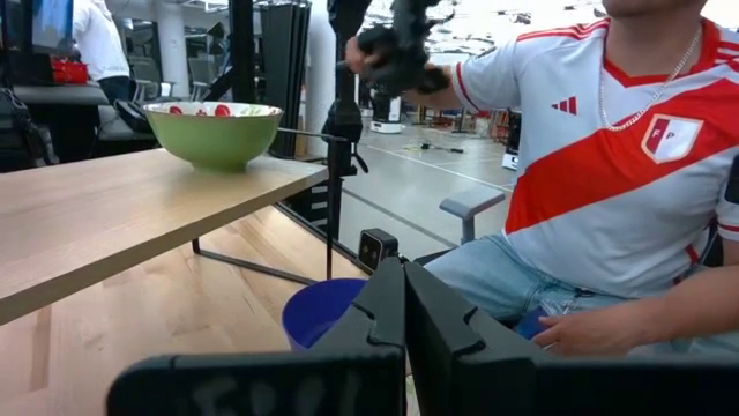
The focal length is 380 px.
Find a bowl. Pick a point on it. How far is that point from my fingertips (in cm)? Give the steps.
Where the fingertips would meet: at (407, 277), depth ≈ 11.0 cm
Bowl: at (216, 134), depth ≈ 33.0 cm
Forward = object depth - fingertip depth = 33.0 - 11.0 = 22.0 cm
Right of the fingertips ≈ -14.9 cm
Down from the fingertips ≈ -8.8 cm
Total distance = √(forward² + right² + down²) = √(22.0² + (-14.9)² + (-8.8)²) = 28.0 cm
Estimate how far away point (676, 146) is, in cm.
42.8
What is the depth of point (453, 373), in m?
0.061
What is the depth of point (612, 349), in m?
0.405
